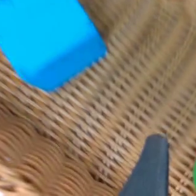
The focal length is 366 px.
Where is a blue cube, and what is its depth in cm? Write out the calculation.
Pixel: (41, 25)
Opposite edges: (4, 54), (79, 3)
Span in pixels = sqrt((79 - 4)**2 + (54 - 3)**2) = 91 px
Physical span ~ 5.1 cm
Depth = focal length * physical span / span in pixels = 366 * 5.1 / 91 = 20.5 cm
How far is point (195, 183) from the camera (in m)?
0.23
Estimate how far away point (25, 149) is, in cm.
23.1
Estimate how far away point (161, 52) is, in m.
0.27
